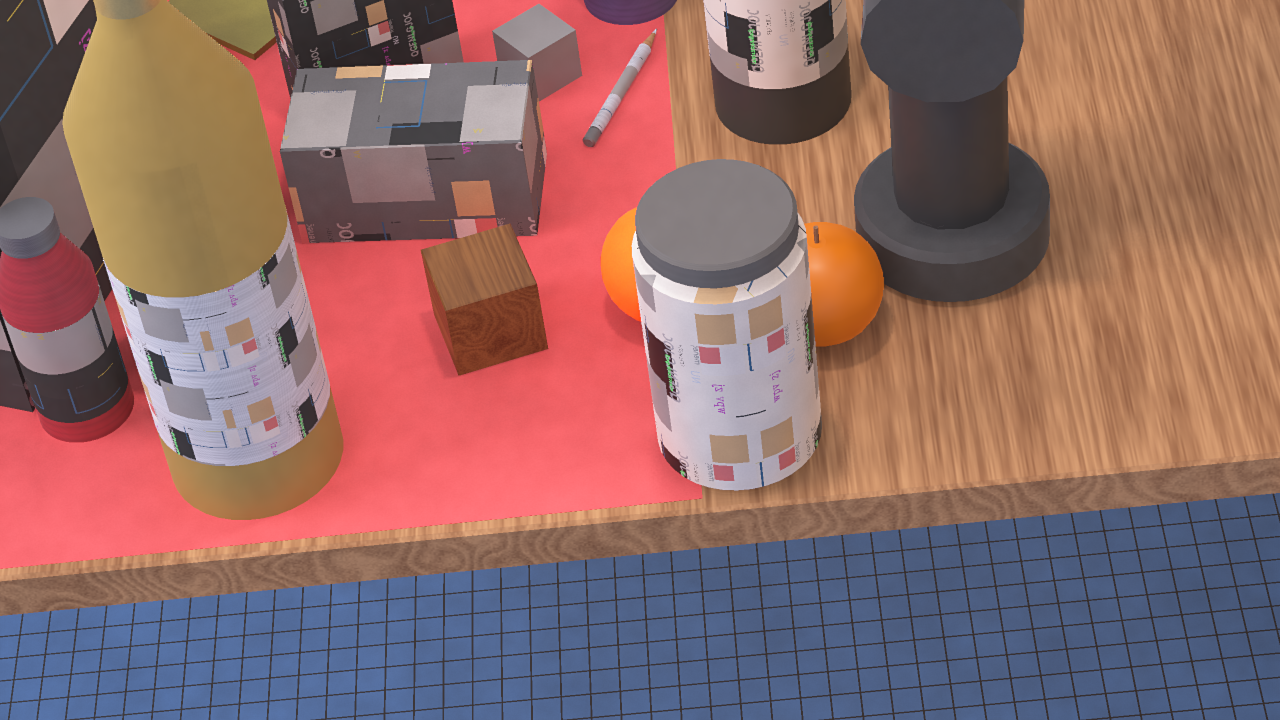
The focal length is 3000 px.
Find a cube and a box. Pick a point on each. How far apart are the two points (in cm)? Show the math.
Cube: at (541, 47), depth ≈ 166.6 cm
Box: at (414, 151), depth ≈ 156.9 cm
Offset across the image ≈ 9.0 cm
Depth offset = 166.6 − 156.9 = 9.7 cm
Distance = √(offset across the image² + depth offset²) = √(9.0² + 9.7²) = 13.2 cm
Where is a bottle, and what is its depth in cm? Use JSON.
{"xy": [60, 326], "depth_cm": 147.7}
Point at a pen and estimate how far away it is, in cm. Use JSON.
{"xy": [618, 91], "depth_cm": 167.4}
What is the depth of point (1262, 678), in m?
2.152
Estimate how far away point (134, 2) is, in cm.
129.0
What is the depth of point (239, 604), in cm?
229.7
